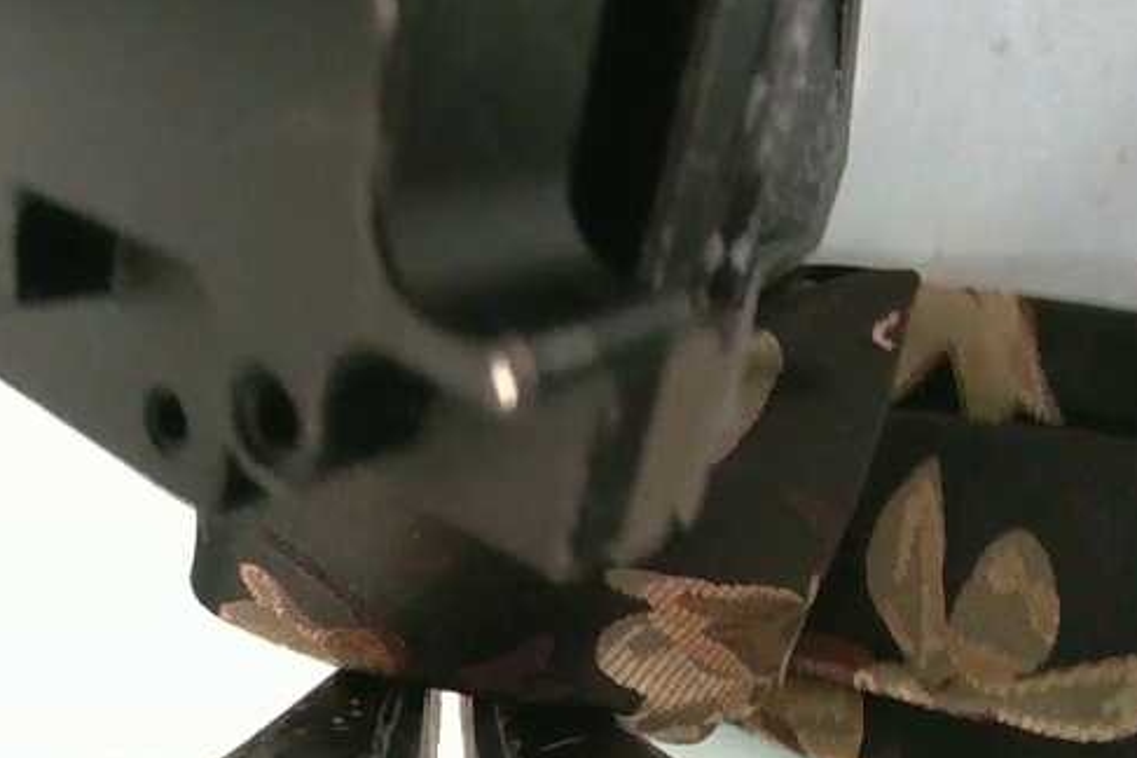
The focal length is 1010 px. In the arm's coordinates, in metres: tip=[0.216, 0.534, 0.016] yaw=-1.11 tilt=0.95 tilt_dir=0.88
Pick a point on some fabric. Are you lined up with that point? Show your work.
Fabric: at (1051, 553)
Where the gripper would land, going straight down: (464, 598)
Error right in the picture ~ 0.077 m
Error up in the picture ~ 0.012 m
Picture right, in the arm's axes = (cos(yaw), sin(yaw)) = (cos(-1.11), sin(-1.11)) = (0.445, -0.896)
Picture up, in the arm's axes = (-sin(yaw), cos(yaw)) = (0.896, 0.445)
Move = error right * picture right + error up * picture up = 0.077 * (0.445, -0.896) + 0.012 * (0.896, 0.445) = (0.045, -0.064) m
New position = tip + move = (0.216, 0.534) + (0.045, -0.064) = (0.261, 0.470) m
Distance to move = sqrt(0.045**2 + (-0.064)**2) = 0.078 m
Lined up (within 0.02 m)? 0.078 >= 0.02, so no
